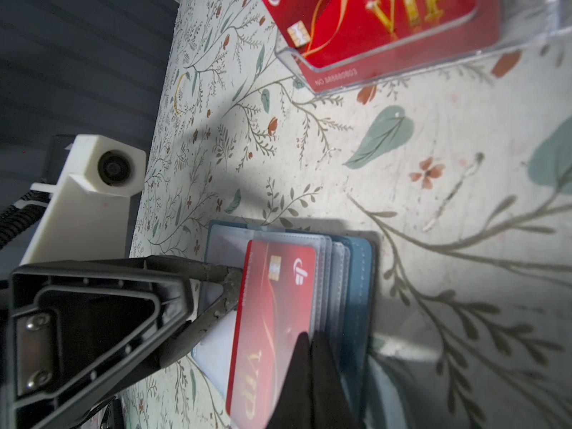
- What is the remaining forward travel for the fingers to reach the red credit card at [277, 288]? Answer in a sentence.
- The gripper's remaining advance to be level with the red credit card is 0.026m.
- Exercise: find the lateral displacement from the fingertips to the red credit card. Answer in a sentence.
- The left-right offset of the red credit card with respect to the end effector is 0.016m to the left.
